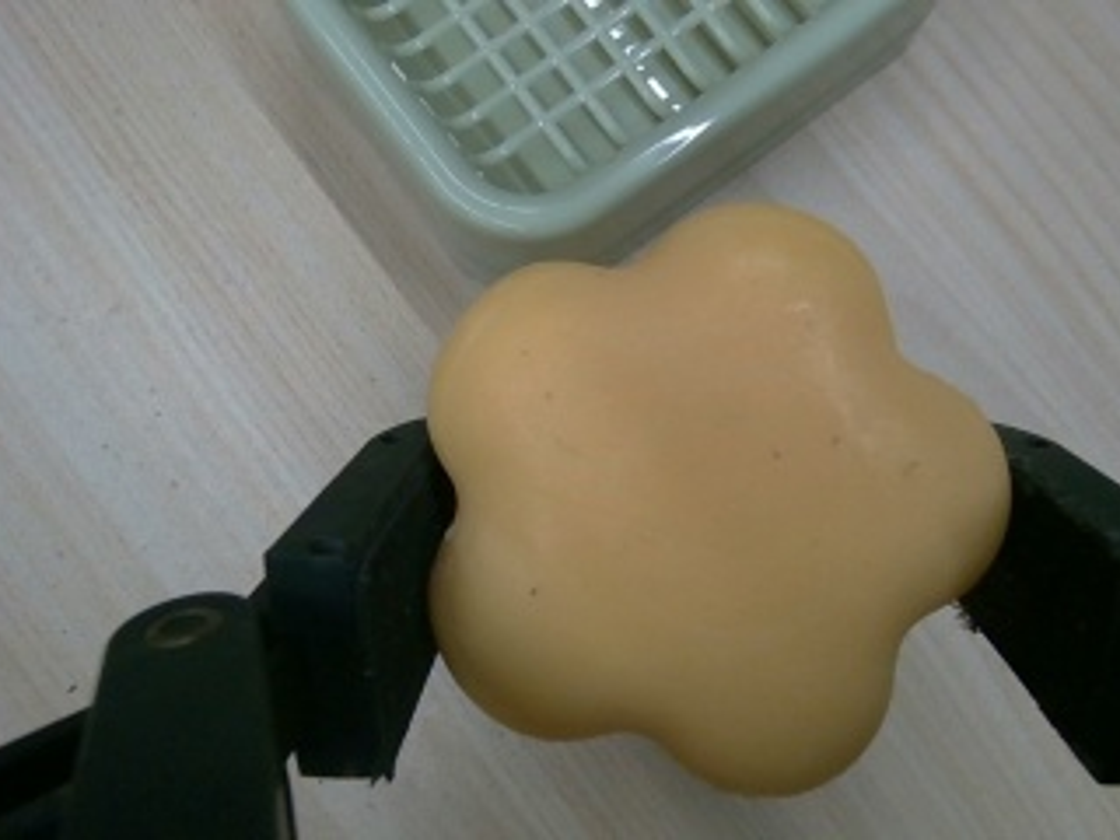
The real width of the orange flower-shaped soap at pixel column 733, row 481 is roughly 5.5 centimeters.
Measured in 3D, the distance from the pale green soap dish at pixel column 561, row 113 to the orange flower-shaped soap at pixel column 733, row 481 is 9.9 centimeters.
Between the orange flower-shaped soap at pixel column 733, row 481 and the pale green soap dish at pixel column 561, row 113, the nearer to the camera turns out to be the orange flower-shaped soap.
